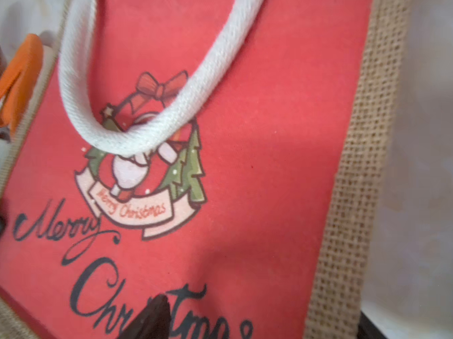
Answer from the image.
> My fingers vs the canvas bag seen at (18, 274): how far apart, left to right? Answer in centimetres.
Approximately 16.7 cm left.
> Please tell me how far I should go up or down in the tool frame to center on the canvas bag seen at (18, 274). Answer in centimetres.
Move 4.3 cm down.
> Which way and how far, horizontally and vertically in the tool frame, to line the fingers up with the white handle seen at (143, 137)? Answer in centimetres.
Move 6.0 cm left and 5.0 cm up.
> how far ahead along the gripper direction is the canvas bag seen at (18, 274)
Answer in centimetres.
5.2 cm more.
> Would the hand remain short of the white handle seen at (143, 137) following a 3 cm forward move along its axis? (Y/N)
Y
